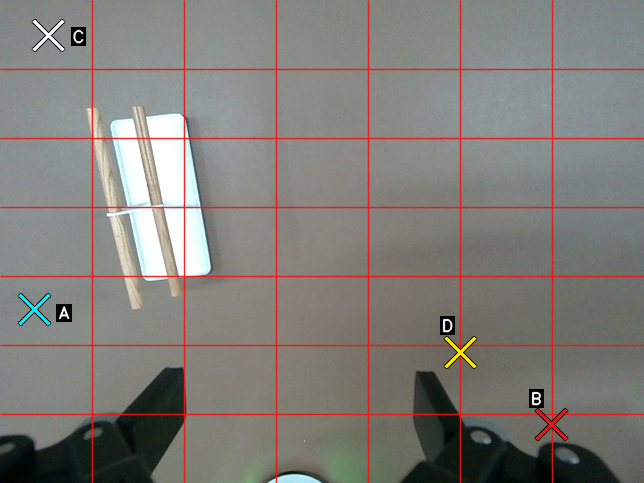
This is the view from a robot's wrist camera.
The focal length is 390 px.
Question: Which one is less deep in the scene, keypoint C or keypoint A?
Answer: Keypoint C

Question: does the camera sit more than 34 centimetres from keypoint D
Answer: Yep

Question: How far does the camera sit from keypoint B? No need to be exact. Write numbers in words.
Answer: Seventy-one centimetres

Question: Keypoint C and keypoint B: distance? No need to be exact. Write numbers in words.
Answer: One hundred two centimetres

